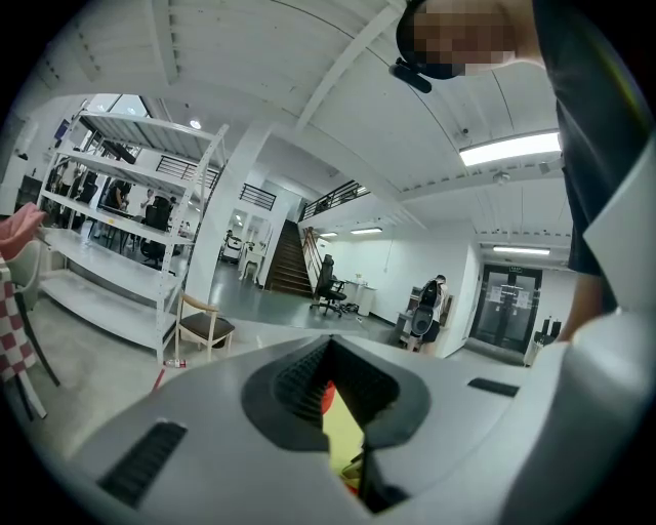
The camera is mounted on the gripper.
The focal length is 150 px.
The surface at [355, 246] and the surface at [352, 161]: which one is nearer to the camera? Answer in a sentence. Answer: Between the surface at [355, 246] and the surface at [352, 161], the lens is nearest to the surface at [352, 161].
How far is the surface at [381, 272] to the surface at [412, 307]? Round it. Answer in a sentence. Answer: The distance separating the surface at [381, 272] and the surface at [412, 307] is roughly 1.2 m.
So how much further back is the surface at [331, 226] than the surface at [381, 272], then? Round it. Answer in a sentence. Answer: The offset in depth of the surface at [331, 226] relative to the surface at [381, 272] is 0.9 m.
